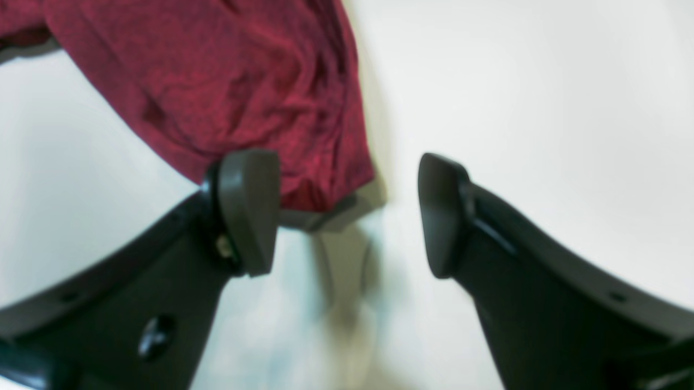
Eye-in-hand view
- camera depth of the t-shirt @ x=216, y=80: 138 millimetres
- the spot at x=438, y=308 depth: 134 millimetres
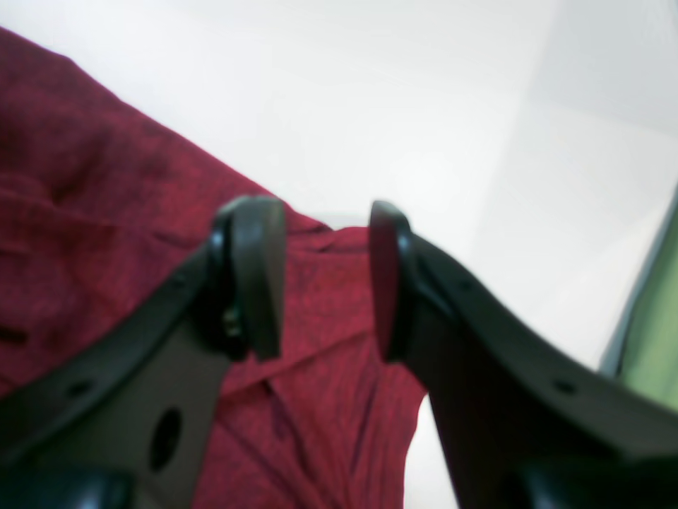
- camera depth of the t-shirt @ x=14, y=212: 158 millimetres
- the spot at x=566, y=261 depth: 274 millimetres
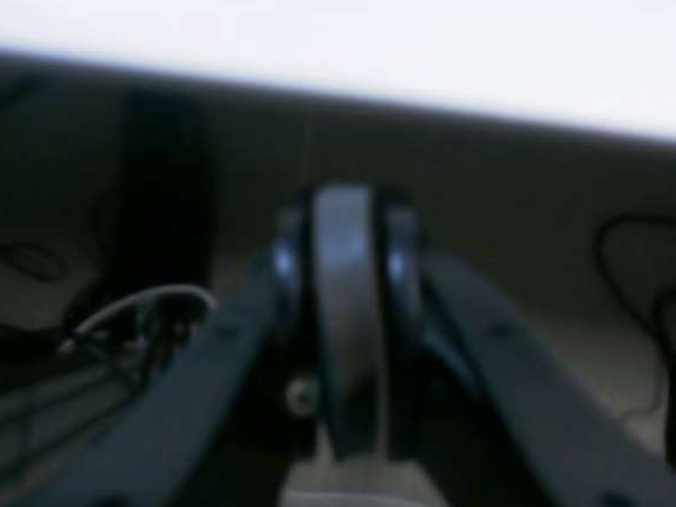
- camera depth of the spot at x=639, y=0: 101 millimetres
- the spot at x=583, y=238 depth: 738 millimetres
